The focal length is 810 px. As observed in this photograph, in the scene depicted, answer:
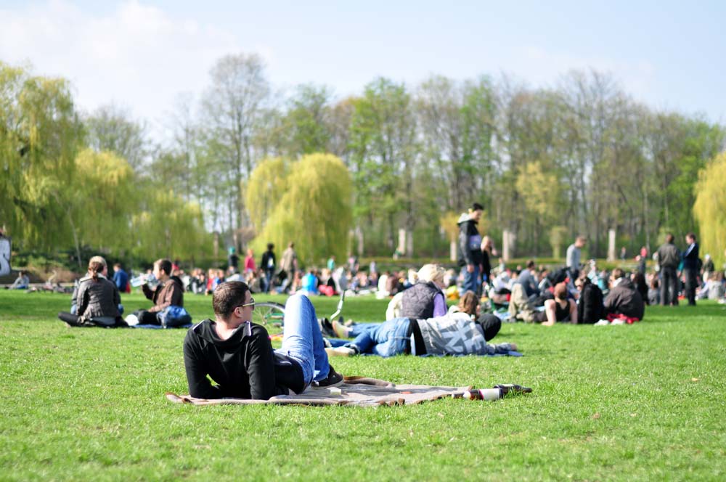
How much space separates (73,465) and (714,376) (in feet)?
20.9

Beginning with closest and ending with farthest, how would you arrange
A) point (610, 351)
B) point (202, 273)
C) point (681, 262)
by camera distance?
point (610, 351) → point (681, 262) → point (202, 273)

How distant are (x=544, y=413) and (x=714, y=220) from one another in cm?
3388

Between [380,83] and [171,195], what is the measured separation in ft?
71.4

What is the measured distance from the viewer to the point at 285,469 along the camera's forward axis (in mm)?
4309

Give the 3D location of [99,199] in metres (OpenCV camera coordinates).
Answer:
(-14.14, -2.24, 43.44)

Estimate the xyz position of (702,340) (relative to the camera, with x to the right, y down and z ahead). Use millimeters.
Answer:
(4953, 1457, 11797)

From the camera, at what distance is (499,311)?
1880 cm

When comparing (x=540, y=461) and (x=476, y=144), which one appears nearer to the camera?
(x=540, y=461)

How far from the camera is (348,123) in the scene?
217 ft

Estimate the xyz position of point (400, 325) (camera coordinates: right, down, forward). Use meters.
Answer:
(0.47, 1.05, 10.06)

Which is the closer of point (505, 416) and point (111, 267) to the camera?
point (505, 416)

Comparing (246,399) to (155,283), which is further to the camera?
(155,283)

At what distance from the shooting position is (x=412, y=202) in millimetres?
63562

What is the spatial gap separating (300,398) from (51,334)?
6910 mm

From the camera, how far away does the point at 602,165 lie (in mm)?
61406

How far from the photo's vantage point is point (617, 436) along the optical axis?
5211 millimetres

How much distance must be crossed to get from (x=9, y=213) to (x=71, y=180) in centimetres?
276

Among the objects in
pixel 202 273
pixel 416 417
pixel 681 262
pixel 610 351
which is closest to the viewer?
pixel 416 417

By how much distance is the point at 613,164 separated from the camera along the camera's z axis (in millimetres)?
61219

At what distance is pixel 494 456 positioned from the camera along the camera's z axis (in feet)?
15.2

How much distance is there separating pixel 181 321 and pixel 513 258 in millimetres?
54714

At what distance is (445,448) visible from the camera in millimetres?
4840
